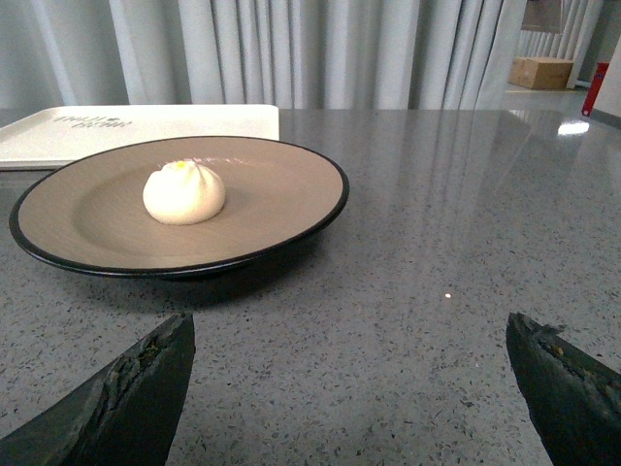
Q1. Does the plate near (82, 220) lie left or right of the jaws? Tell me briefly.
A1. Left, as far as I can tell.

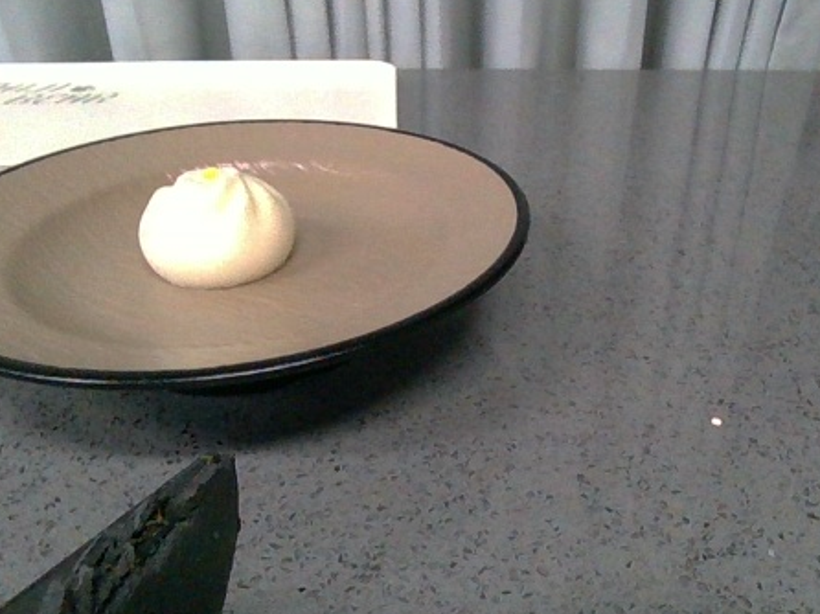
Q2. Does the plate near (22, 280) lie left or right of the jaws? Tell me briefly.
A2. Left, as far as I can tell.

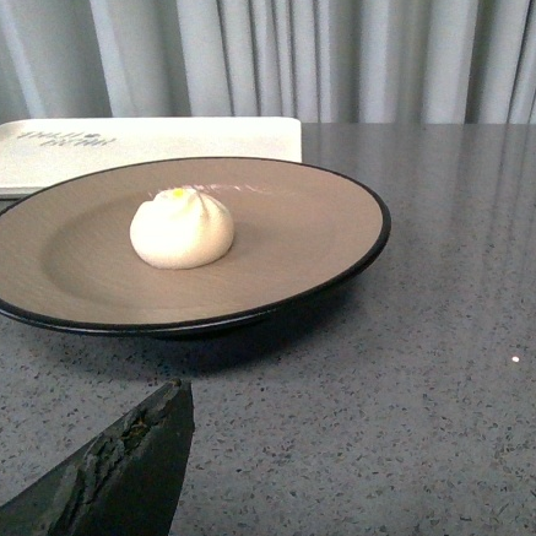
Q3. Does the plate near (54, 264) lie left or right of the jaws? Tell me briefly.
A3. Left, as far as I can tell.

